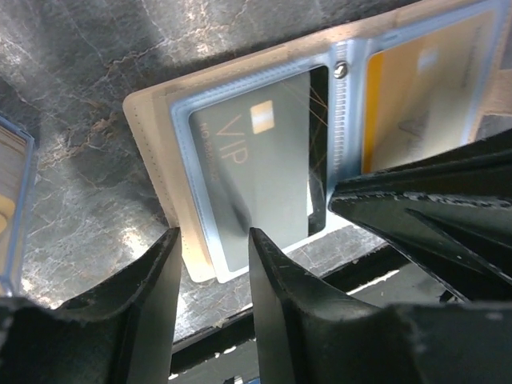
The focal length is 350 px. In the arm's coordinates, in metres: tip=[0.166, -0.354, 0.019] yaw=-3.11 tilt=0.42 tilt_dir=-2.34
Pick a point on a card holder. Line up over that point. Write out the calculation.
Card holder: pixel (226, 195)
Going straight down, the gripper lands at: (214, 236)
Gap right in the image ≈ 0.005 m
Gap up in the image ≈ 0.021 m
Image right, in the arm's axes = (cos(yaw), sin(yaw)) = (cos(-3.11), sin(-3.11)) = (-1.000, -0.032)
Image up, in the arm's axes = (-sin(yaw), cos(yaw)) = (0.032, -1.000)
Move = gap right * image right + gap up * image up = 0.005 * (-1.000, -0.032) + 0.021 * (0.032, -1.000) = (-0.004, -0.021) m
Goal = tip + move = (0.166, -0.354) + (-0.004, -0.021) = (0.162, -0.375) m
Distance to move = sqrt((-0.004)^2 + (-0.021)^2) = 0.021 m
Lined up already (within 0.02 m)? 0.021 >= 0.02, so no
